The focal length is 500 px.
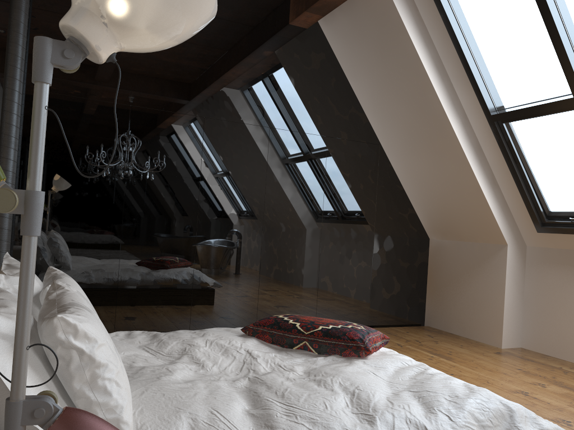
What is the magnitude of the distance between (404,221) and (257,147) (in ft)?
6.35

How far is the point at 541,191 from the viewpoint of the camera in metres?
4.50

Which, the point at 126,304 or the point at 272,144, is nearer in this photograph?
the point at 126,304

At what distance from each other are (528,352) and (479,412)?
10.6ft

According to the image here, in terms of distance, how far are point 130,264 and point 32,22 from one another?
213 cm

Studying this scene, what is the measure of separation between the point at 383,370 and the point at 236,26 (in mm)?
3620

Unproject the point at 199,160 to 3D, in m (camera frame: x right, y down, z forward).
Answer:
(-0.81, -0.51, 4.60)

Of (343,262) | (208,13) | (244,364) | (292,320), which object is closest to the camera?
(208,13)

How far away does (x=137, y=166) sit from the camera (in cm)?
436

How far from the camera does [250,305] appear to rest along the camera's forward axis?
483cm

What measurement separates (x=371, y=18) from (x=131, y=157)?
248cm

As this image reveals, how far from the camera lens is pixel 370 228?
5430 millimetres

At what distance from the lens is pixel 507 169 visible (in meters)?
4.55

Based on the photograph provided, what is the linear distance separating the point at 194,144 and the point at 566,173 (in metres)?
3.24

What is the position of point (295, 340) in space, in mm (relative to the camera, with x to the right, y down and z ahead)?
(47, 671, 2662)

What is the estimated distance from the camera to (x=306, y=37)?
16.6ft

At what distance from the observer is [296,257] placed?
5.04 meters

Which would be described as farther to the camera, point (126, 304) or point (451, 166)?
point (451, 166)

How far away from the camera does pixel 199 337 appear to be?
8.60 ft

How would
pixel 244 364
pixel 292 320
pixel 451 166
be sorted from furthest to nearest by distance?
1. pixel 451 166
2. pixel 292 320
3. pixel 244 364

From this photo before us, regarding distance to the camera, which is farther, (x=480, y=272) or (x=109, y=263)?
(x=480, y=272)

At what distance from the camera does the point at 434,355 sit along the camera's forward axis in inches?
170

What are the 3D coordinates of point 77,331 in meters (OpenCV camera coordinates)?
(-0.56, 0.31, 1.33)
